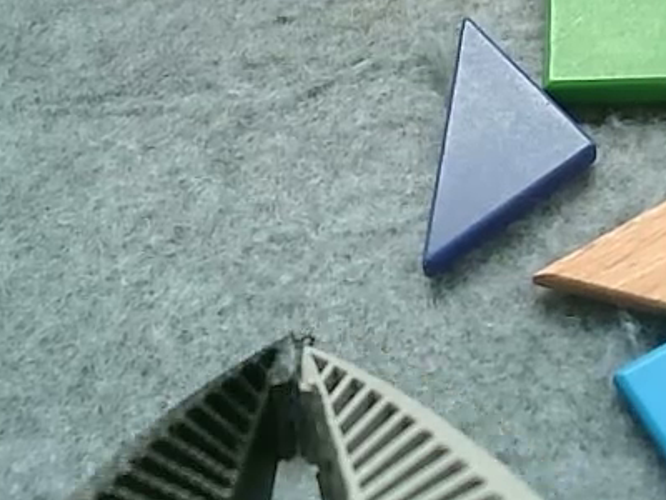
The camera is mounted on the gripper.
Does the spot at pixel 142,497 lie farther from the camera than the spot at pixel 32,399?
No.
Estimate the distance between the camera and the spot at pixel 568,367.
6.1 in.
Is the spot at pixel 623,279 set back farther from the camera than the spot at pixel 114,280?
No.
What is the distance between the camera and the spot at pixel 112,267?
7.7 in.
